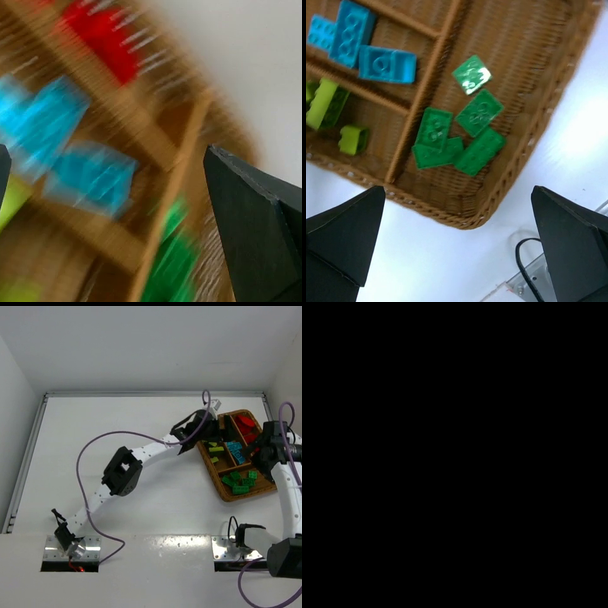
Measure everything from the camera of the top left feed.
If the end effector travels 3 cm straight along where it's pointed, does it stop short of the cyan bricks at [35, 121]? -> yes
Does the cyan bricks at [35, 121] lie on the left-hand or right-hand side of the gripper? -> left
